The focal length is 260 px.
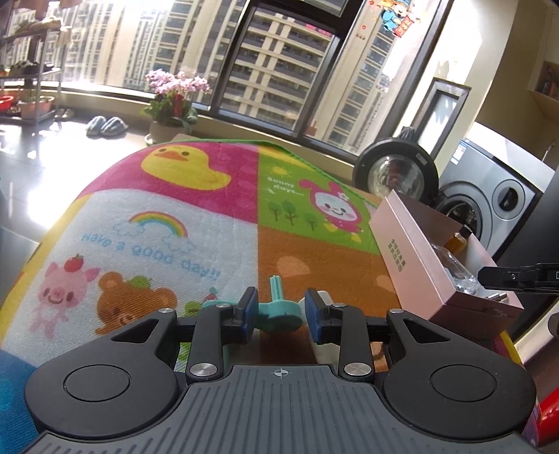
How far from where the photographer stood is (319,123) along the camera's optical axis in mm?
1926

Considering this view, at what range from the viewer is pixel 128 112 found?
5.190 ft

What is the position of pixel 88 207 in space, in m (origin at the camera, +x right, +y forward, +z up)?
(-0.192, 0.211, 0.024)

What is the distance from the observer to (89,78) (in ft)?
4.841

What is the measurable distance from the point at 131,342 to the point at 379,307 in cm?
24.0

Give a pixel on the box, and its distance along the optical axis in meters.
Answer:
(409, 251), 0.274 meters

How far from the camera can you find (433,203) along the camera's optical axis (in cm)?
129.9

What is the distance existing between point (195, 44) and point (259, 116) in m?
0.774

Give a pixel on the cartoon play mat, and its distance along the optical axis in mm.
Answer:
[175, 217], 238 mm

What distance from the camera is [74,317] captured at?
122 mm

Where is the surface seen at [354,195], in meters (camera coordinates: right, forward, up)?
(0.135, 0.456, 0.063)

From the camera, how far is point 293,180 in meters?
0.409

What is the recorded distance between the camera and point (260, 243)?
0.854ft

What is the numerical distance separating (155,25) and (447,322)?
2276 mm

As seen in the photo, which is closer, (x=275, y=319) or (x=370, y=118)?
(x=275, y=319)

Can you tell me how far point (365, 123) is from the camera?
1.963m

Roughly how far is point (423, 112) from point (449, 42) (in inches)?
26.45

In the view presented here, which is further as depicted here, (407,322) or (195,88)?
(195,88)

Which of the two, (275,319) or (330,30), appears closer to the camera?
(275,319)
